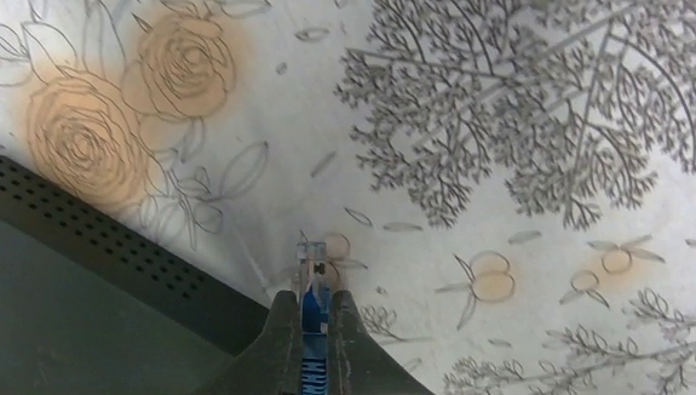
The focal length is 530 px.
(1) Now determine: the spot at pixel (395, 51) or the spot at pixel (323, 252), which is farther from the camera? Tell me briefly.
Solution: The spot at pixel (323, 252) is further.
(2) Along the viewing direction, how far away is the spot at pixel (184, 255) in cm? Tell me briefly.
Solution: About 15.5 cm.
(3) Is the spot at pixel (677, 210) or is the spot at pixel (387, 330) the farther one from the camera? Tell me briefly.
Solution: I think the spot at pixel (387, 330).
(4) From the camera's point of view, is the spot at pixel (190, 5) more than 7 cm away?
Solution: yes
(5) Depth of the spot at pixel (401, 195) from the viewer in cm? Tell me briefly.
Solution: I'd say 13.7 cm.
